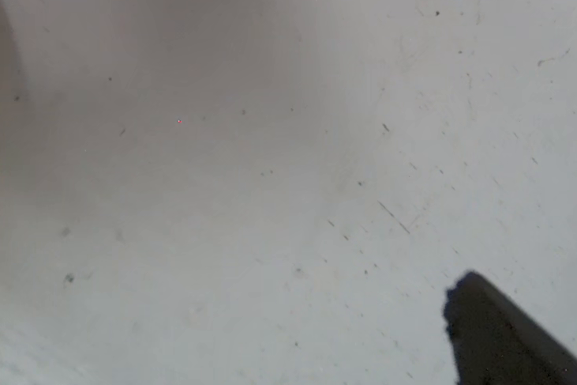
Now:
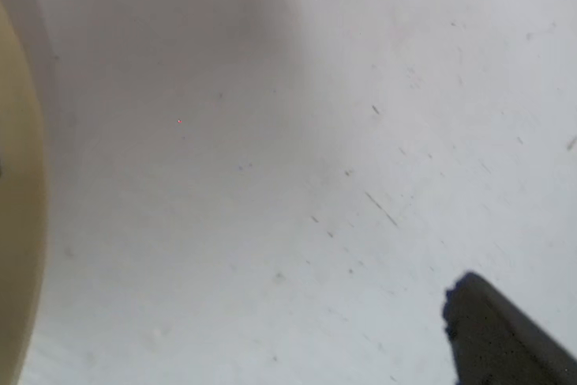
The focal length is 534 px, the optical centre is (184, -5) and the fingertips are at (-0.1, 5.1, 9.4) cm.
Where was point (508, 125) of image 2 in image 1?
[522, 146]
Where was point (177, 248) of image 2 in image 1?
[206, 239]
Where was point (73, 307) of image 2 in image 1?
[118, 281]
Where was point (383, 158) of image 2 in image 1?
[394, 171]
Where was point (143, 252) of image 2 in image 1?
[176, 240]
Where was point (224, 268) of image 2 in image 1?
[248, 260]
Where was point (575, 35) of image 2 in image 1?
out of view
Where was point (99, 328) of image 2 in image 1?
[141, 301]
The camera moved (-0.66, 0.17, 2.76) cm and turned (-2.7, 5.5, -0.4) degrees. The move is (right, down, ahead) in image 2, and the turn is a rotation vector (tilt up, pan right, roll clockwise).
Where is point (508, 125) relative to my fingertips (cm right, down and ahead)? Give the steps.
Match in image 1: (522, 146)
Lens distortion: small
Without the rotation = (522, 146) rotated by (2.7, -5.5, 0.4) degrees = (450, 114)
Disparity in x = 450 − 508 = -58 px
Pixels from centre = 450 − 184 = 266 px
Depth = (focal length × move right − pixels from centre × move ahead) ÷ disparity = (534 × (-0.66) − 266 × 2.76) ÷ (-58) = (-352.44 − 734.16) ÷ (-58) = -1086.6 ÷ (-58) = 18.7 cm
Right of the camera ≈ 11.3 cm
Down from the camera ≈ 4.3 cm
Offset = (right, down, depth) − fingertips = (11.3, 4.3, 18.7) − (-0.1, 5.1, 9.4) = (11.4, -0.8, 9.3) cm
Would the fingertips close on that exact spot? no
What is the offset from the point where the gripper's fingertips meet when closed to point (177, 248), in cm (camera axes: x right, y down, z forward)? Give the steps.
Match in image 1: (206, 239)
Lens distortion: small
Without the rotation = (206, 239) rotated by (2.7, -5.5, 0.4) degrees = (153, 209)
Disparity in y = 209 − 248 = -39 px
Pixels from centre = 209 − (-5) = 214 px
Depth = (focal length × move down − pixels from centre × move ahead) ÷ disparity = (534 × 0.17 − 214 × 2.76) ÷ (-39) = (90.78 − 590.64) ÷ (-39) = -499.86 ÷ (-39) = 12.8 cm
Right of the camera ≈ -0.2 cm
Down from the camera ≈ 5.7 cm
Offset = (right, down, depth) − fingertips = (-0.2, 5.7, 12.8) − (-0.1, 5.1, 9.4) = (-0.1, 0.6, 3.4) cm
Would the fingertips close on that exact spot? no
